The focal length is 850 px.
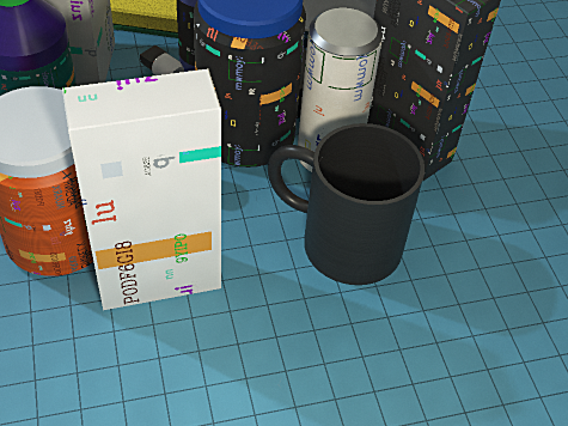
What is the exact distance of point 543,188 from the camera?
70.0 cm

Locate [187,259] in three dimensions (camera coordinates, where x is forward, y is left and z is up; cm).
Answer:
(58.0, 6.6, -3.1)

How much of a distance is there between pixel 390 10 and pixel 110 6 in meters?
0.268

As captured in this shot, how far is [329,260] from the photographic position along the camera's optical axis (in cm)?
61.5

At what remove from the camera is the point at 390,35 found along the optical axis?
2.095 feet

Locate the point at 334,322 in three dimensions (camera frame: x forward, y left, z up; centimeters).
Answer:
(60.5, -3.6, -7.8)

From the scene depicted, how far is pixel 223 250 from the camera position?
0.641 m

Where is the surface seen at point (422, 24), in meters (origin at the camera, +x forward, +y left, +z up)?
(0.606, -0.099, 0.134)

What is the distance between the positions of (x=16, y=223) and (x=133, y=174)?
11.4 cm

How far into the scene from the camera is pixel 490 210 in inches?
26.84

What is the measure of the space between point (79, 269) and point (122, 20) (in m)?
0.281

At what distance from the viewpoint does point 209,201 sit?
54.1 centimetres

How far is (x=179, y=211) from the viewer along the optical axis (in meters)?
0.540

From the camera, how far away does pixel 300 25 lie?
61.4 centimetres

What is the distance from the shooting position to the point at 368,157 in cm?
62.7
